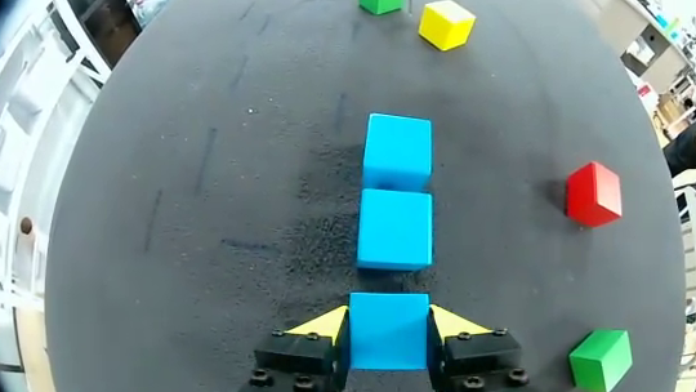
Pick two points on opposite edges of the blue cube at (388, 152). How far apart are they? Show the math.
True span ≈ 3.0 cm
Edge pixels: (365, 150), (431, 156)
Apparent span = √((431 - 365)² + (156 - 150)²) = 66 px
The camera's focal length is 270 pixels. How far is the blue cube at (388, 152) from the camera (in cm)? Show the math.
Distance = focal length × true span / apparent span = 270 × 3.0 / 66 = 12.3 cm
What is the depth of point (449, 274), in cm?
13.6
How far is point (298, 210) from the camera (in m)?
0.138
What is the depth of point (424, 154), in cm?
12.3
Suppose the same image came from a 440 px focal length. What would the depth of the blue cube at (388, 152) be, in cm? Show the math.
Distance = focal length × true span / apparent span = 440 × 3.0 / 66 = 20.0 cm
